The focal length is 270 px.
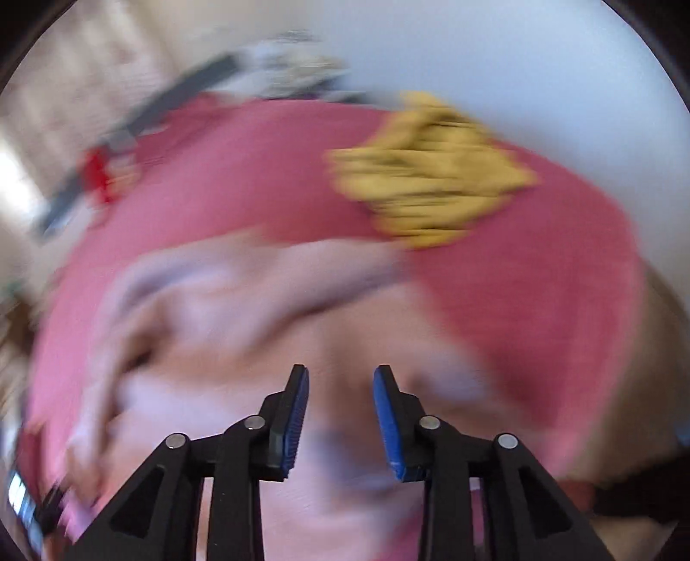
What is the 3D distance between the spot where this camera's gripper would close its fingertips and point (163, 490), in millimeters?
99

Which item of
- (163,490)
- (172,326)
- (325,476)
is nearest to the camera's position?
(163,490)

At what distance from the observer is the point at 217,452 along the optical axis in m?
0.065

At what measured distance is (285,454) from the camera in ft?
0.220

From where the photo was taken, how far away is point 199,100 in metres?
0.919

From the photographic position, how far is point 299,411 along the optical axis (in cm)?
9.2

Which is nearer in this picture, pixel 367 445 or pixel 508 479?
pixel 508 479

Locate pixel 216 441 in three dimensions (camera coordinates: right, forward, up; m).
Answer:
(-0.039, 0.069, -0.045)

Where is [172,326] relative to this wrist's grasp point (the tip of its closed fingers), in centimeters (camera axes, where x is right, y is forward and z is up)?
(-13.6, 5.2, 1.5)

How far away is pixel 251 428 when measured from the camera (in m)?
0.073

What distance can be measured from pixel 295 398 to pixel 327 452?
45 mm

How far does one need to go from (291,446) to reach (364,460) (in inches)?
2.12

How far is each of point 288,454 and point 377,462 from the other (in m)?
0.059

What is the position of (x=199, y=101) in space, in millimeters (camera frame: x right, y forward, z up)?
(-718, 918, 1007)

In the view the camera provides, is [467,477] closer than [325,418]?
Yes

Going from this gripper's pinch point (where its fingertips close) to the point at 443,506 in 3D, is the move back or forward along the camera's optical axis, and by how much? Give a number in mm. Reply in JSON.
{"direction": "back", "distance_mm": 86}

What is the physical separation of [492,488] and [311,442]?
8.8 cm

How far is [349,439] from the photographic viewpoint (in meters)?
0.113

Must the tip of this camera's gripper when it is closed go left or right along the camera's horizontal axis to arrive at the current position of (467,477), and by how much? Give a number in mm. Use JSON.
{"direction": "right", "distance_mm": 32}

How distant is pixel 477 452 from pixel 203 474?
0.086 metres

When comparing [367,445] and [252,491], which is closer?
[252,491]

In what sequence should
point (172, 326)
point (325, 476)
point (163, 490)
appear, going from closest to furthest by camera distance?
point (163, 490), point (325, 476), point (172, 326)

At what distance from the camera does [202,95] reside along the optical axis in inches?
36.36

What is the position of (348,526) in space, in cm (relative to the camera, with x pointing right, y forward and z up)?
(0.4, 9.5, -11.3)

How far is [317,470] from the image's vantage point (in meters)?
0.111

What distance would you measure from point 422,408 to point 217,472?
0.069 m

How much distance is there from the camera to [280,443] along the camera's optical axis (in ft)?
0.227
